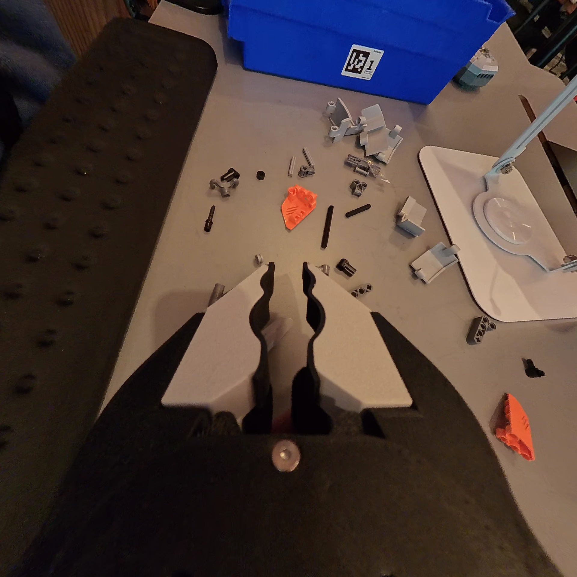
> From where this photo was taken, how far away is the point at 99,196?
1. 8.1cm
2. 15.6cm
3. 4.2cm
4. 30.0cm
2.
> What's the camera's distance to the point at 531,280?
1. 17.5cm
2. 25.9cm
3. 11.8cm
2.
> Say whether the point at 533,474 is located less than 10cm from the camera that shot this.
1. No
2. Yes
1.
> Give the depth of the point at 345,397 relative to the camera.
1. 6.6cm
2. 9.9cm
1.
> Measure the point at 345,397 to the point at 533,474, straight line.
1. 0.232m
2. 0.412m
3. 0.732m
1.
